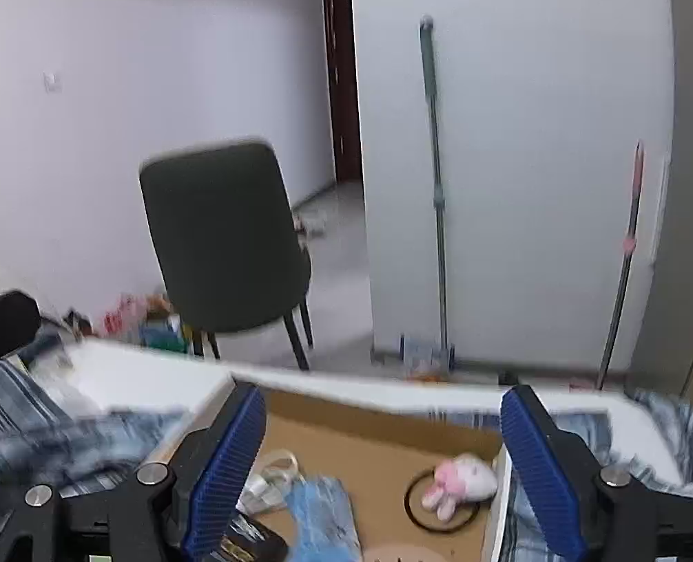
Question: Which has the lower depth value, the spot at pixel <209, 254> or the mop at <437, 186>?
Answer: the spot at pixel <209, 254>

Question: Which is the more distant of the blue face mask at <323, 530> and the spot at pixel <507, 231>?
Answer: the spot at pixel <507, 231>

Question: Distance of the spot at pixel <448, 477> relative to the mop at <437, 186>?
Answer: 108 centimetres

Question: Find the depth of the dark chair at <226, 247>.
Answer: 105 centimetres

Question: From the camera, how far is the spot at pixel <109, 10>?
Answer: 149 centimetres

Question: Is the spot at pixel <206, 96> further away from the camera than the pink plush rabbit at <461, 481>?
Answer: yes

